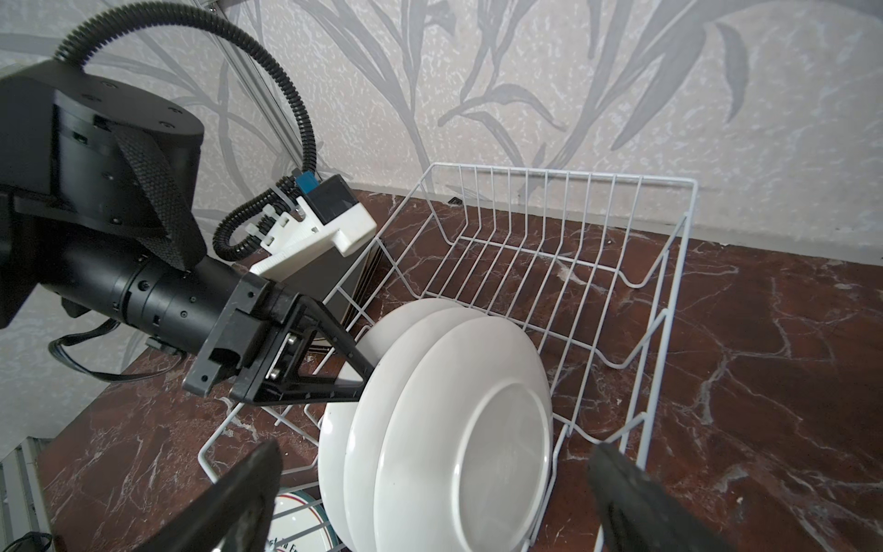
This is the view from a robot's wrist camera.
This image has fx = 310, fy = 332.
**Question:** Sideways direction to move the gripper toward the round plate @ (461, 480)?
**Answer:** right

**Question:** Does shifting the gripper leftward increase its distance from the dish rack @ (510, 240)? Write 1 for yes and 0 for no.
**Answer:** 1

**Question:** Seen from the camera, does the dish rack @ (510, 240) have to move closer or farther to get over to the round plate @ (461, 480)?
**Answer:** closer

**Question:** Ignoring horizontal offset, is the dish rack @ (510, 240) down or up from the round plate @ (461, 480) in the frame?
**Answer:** up

